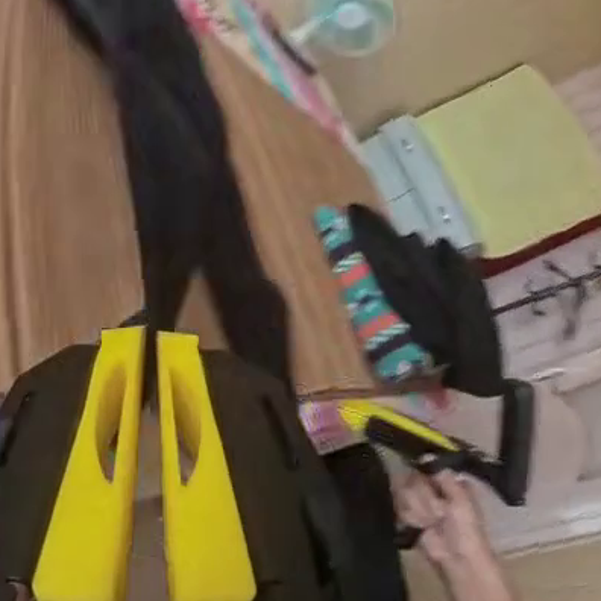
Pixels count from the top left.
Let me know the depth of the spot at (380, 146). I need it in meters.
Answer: 2.76
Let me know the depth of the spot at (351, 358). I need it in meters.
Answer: 0.78
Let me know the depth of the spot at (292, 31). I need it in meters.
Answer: 1.84
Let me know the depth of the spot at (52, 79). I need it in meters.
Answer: 0.39
